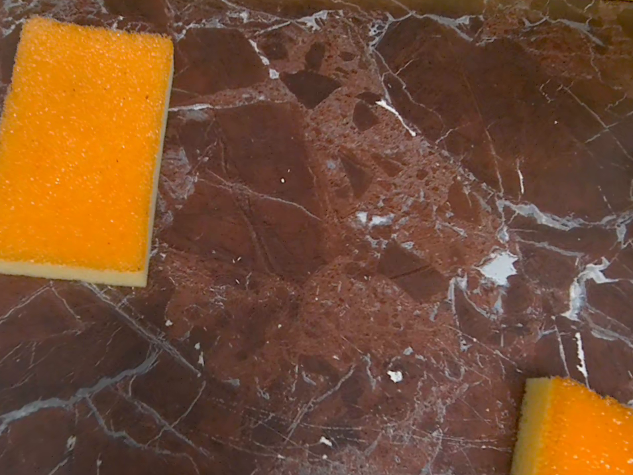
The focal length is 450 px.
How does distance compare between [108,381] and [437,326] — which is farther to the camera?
[437,326]

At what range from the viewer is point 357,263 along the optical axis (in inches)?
8.64

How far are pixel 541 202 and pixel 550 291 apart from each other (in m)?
0.047

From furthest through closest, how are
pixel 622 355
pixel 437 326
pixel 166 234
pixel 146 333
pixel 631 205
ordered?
pixel 631 205
pixel 622 355
pixel 437 326
pixel 166 234
pixel 146 333

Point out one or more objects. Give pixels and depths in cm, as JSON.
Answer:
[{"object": "orange sponge", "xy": [74, 147], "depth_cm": 18.0}]

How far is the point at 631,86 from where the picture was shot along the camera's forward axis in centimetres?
32.3

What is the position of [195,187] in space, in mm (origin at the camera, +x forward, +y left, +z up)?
(211, 59, 22)

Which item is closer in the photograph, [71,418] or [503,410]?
[71,418]

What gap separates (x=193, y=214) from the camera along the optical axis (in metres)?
0.205

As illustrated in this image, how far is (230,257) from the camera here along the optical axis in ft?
0.662

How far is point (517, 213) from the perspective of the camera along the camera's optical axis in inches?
10.17

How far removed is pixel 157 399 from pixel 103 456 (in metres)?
0.028

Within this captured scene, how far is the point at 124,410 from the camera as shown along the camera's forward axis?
16.1 centimetres

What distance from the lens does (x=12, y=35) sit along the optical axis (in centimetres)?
21.7

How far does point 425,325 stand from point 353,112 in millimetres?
113

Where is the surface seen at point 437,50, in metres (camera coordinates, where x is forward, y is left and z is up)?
(0.292, -0.065, 0.100)

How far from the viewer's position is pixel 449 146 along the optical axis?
0.265m

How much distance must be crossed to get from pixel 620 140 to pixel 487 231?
0.362 ft
